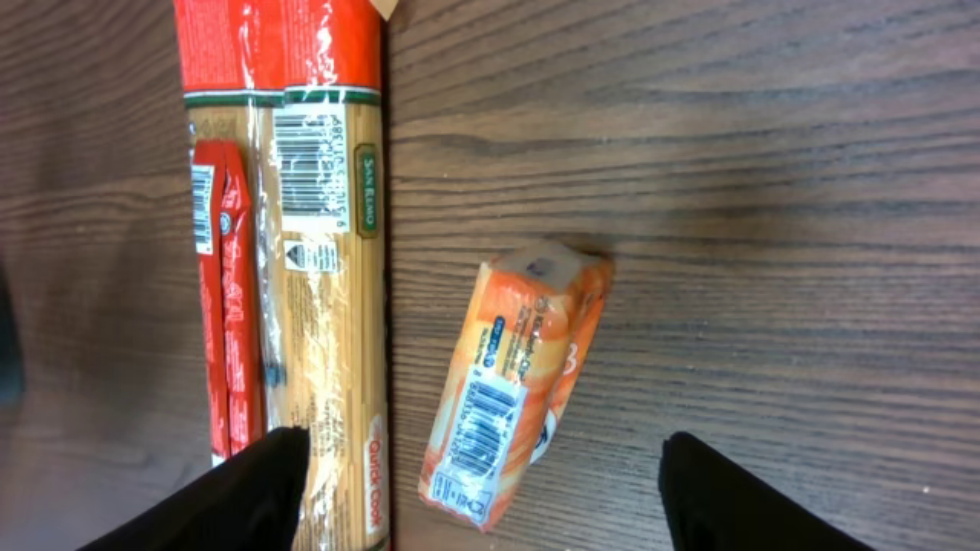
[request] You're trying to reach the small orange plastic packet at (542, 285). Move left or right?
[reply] right
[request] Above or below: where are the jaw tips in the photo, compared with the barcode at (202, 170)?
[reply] Below.
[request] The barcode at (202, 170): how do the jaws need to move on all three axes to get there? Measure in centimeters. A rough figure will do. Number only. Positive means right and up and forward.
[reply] -10, 3, 11
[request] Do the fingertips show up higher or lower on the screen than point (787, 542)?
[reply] Higher.
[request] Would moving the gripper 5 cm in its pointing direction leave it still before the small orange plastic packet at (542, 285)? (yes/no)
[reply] No.
